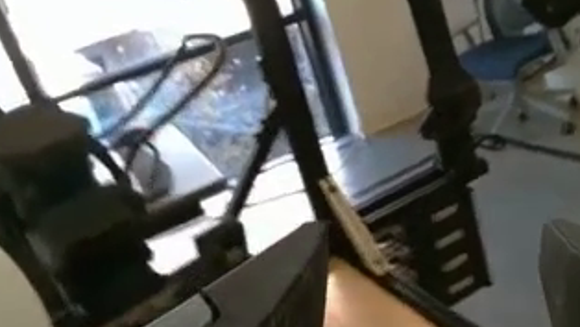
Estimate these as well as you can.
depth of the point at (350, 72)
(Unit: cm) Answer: 349 centimeters, roughly.
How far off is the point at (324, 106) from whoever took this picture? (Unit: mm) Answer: 3792 millimeters, roughly.
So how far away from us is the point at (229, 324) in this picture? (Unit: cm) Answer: 7 centimeters, roughly.
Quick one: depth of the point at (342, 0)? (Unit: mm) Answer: About 3368 millimeters from the camera.
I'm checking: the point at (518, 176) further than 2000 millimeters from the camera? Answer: yes
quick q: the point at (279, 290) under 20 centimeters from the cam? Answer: yes
